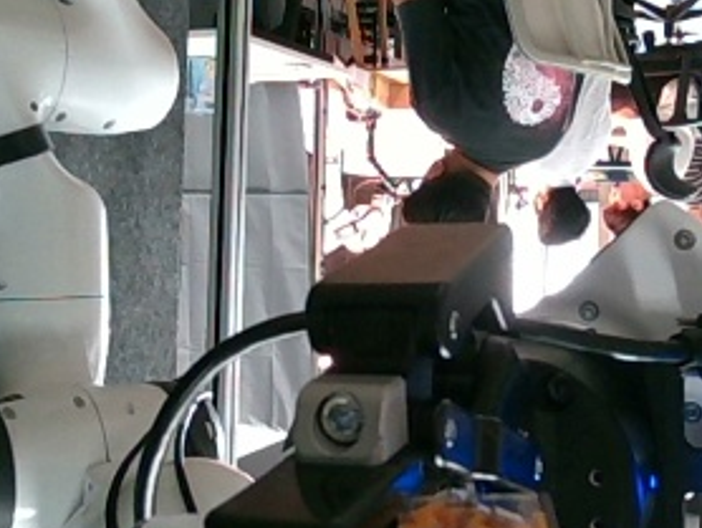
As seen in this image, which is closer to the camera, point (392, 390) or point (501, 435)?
point (392, 390)

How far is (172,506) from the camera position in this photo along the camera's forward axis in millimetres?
617

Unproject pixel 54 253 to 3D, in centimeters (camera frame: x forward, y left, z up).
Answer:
(71.7, 21.2, 0.8)

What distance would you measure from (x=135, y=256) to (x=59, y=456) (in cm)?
79.5

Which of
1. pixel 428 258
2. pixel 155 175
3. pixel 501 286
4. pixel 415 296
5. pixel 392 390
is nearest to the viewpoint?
pixel 392 390

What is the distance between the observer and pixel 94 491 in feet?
2.136

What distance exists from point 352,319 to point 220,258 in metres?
1.284

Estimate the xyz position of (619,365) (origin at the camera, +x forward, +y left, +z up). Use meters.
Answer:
(0.267, -0.075, -0.028)

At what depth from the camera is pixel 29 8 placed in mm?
739

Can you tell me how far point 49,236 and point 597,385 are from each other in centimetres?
53.9

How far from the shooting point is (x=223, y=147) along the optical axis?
4.839 feet

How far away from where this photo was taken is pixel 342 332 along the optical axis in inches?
8.10

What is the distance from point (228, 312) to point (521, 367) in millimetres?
1248

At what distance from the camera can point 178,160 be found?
150.4 cm

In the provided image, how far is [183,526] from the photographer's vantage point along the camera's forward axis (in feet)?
0.488

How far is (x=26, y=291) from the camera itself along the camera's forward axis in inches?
27.71

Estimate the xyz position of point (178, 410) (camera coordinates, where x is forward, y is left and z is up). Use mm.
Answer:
(355, 61, -52)

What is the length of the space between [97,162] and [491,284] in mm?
1155

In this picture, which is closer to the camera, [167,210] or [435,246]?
[435,246]

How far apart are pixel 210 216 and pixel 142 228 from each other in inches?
4.20

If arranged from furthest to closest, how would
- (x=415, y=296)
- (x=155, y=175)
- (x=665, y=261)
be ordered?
(x=155, y=175)
(x=665, y=261)
(x=415, y=296)

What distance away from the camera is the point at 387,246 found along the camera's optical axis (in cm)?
24.2
